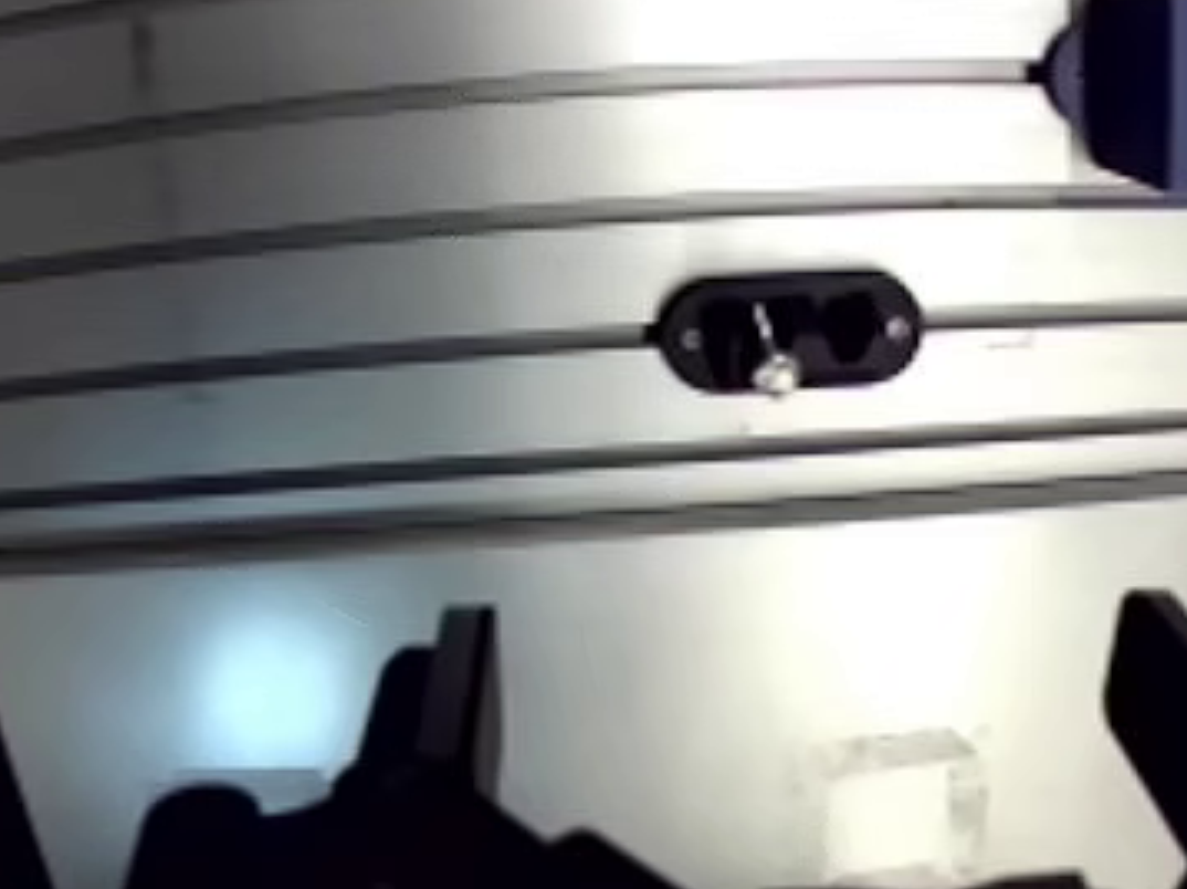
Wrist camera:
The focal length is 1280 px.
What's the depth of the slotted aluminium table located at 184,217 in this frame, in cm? Approx. 47.4cm
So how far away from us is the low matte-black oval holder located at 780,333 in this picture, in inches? Approx. 18.9in
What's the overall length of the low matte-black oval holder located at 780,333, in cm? Approx. 10.9cm
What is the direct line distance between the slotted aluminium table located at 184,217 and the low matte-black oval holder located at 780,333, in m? Approx. 0.236m
